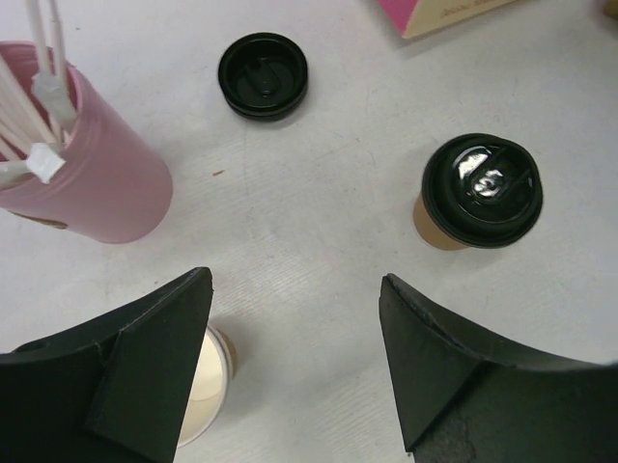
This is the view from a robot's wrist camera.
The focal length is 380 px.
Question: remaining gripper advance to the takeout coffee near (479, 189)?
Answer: around 0.116 metres

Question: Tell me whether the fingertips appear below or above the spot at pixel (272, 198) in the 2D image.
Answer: below

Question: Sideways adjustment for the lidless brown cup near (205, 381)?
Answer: left 0.083 metres

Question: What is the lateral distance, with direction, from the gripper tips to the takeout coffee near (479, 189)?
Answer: right 0.126 metres

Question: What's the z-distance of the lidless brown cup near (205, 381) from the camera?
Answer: around 0.325 metres

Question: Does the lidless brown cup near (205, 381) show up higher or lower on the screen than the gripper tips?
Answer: lower

